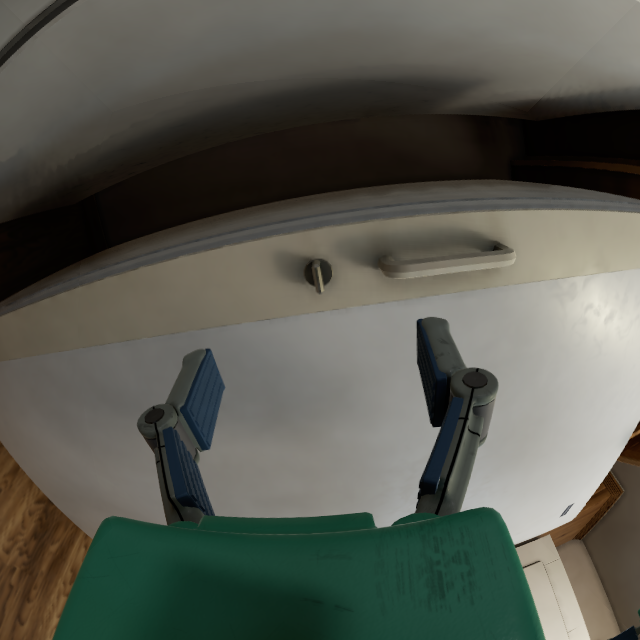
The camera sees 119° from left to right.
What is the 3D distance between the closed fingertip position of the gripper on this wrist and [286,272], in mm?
136

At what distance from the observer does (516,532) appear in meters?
0.496

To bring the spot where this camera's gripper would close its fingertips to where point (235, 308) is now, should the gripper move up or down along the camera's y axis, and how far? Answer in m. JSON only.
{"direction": "up", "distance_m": 0.029}

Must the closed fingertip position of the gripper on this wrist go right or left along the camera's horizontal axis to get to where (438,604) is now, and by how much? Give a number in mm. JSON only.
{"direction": "right", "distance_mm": 17}

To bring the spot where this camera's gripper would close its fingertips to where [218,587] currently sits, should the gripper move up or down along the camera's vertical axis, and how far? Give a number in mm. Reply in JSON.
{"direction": "down", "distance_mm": 18}

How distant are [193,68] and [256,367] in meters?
0.345

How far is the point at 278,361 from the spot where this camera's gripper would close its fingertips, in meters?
0.165

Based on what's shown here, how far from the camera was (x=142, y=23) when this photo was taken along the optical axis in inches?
5.14

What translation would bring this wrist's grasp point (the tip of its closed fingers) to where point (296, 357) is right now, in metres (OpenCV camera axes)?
(-0.019, 0.016, 0.158)

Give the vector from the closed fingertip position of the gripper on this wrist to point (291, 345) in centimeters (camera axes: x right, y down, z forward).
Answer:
(-2.3, 0.4, 15.2)

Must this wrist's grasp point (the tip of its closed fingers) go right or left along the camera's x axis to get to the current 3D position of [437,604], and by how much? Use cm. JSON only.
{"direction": "right", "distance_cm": 1.7}

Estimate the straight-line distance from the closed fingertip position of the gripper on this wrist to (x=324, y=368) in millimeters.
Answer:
165

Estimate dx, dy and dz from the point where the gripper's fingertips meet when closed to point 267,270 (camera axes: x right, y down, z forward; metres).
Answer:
(-0.040, -0.059, 0.120)

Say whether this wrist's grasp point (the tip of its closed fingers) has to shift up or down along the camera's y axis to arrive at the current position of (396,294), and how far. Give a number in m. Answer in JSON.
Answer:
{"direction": "up", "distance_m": 0.040}

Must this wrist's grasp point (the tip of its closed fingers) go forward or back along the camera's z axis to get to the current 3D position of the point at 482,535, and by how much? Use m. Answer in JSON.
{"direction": "back", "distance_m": 0.095}

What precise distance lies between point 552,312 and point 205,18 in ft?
1.416

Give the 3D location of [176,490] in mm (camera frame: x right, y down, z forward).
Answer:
(-36, 42, 62)

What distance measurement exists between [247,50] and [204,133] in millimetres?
393

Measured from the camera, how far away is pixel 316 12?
0.594 ft

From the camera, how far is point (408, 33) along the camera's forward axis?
23.0cm
